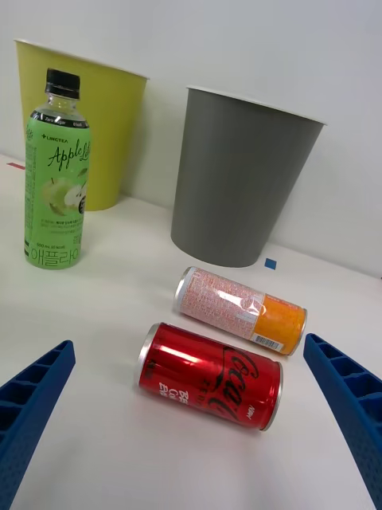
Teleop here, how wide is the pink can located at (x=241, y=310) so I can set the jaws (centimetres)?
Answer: 5.3 centimetres
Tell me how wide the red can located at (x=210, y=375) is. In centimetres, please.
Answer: 5.1 centimetres
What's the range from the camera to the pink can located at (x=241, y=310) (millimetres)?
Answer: 314 millimetres
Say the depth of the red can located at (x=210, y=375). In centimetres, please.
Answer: 22.3 centimetres
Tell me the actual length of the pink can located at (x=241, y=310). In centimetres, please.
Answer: 13.3 centimetres
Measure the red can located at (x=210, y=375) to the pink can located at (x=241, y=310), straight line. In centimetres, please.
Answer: 10.3 centimetres
